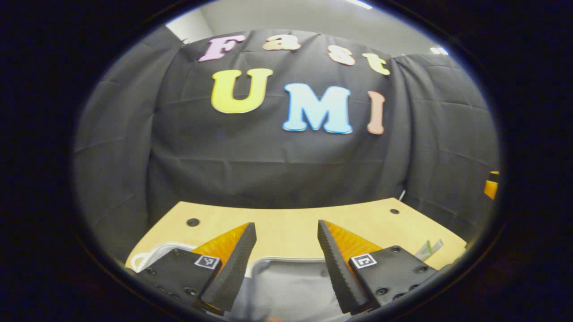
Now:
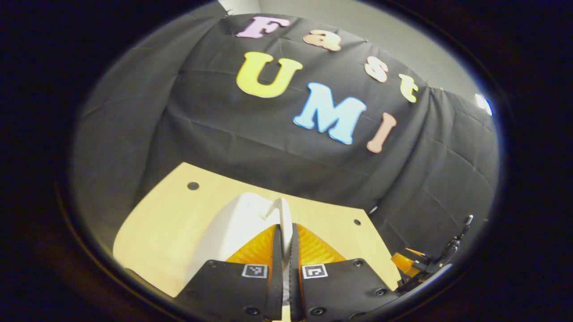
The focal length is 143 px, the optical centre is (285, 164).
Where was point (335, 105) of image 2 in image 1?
[319, 99]
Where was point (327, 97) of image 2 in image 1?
[308, 93]
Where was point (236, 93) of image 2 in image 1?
[215, 116]
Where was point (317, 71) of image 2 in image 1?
[288, 72]
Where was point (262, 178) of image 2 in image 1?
[275, 199]
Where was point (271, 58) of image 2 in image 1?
[239, 72]
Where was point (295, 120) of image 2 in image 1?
[285, 126]
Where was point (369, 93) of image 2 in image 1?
[346, 77]
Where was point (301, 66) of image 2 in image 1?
[271, 71]
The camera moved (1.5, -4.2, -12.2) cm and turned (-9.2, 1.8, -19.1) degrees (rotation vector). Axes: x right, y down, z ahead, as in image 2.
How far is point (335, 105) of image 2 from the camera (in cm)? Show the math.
Match in image 1: (319, 99)
Lens distortion: too large to triangulate
Depth by eye ≈ 85.6 cm
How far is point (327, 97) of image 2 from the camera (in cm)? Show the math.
Match in image 1: (308, 93)
Lens distortion: too large to triangulate
Depth by eye ≈ 82.8 cm
